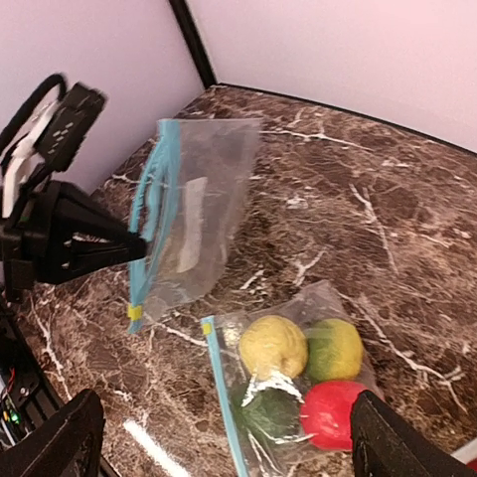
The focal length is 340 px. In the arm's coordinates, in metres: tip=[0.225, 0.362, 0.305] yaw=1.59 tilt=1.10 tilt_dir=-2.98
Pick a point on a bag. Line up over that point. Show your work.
Bag: pixel (291, 367)
Going straight down, the gripper lands at: (294, 439)
Gap right in the image ≈ 0.000 m
Gap up in the image ≈ 0.074 m
Image right, in the arm's axes = (cos(yaw), sin(yaw)) = (cos(1.59), sin(1.59)) = (-0.019, 1.000)
Image up, in the arm's axes = (-sin(yaw), cos(yaw)) = (-1.000, -0.019)
Move = gap right * image right + gap up * image up = 0.000 * (-0.019, 1.000) + 0.074 * (-1.000, -0.019) = (-0.074, -0.001) m
New position = tip + move = (0.225, 0.362) + (-0.074, -0.001) = (0.151, 0.361) m
Length of the move = sqrt((-0.074)^2 + (-0.001)^2) = 0.074 m
Lined up already (within 0.02 m)? 0.074 >= 0.02, so no
